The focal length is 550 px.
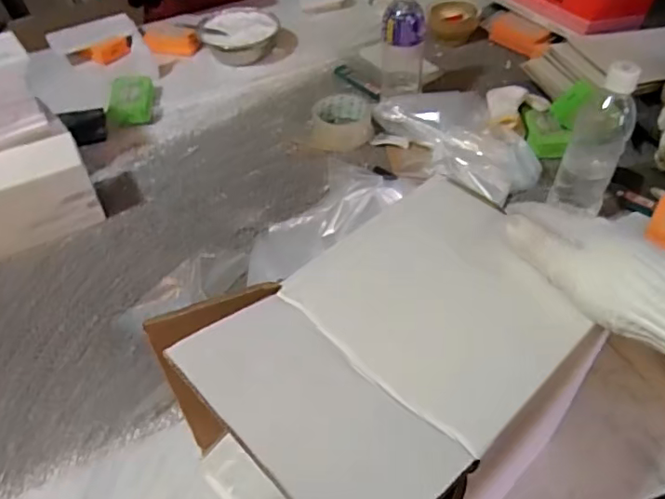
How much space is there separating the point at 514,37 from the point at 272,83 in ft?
1.532

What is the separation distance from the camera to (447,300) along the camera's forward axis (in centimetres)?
34.7

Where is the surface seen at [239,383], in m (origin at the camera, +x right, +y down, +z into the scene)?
(-0.052, 0.074, 0.308)

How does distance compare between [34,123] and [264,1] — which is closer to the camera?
[34,123]

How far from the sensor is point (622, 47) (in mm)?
911

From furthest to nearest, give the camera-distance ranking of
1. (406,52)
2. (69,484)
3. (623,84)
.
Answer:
1. (406,52)
2. (623,84)
3. (69,484)

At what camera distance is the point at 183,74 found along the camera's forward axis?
103.6 cm

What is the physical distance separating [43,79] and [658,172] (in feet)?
3.419

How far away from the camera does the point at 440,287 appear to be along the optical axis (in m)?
0.354

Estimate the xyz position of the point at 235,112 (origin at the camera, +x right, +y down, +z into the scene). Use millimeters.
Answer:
(-167, -238, 958)

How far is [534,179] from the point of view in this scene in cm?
77.1

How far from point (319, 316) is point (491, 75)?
0.819 metres

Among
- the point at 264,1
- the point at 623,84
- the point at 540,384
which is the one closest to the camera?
the point at 540,384

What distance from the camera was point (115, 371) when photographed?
1.968ft

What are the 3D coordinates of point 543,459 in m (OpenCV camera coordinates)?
(0.194, 0.192, 0.499)

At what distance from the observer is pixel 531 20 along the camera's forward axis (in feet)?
3.495

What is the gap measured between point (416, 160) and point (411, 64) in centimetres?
17.1

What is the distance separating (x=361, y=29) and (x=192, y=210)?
576 mm

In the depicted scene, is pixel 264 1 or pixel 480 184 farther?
pixel 264 1

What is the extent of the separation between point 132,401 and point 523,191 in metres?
0.578

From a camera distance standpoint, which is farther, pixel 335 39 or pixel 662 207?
pixel 335 39

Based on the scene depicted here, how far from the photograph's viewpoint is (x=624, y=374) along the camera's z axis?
1.819ft

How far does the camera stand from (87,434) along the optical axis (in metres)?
0.558
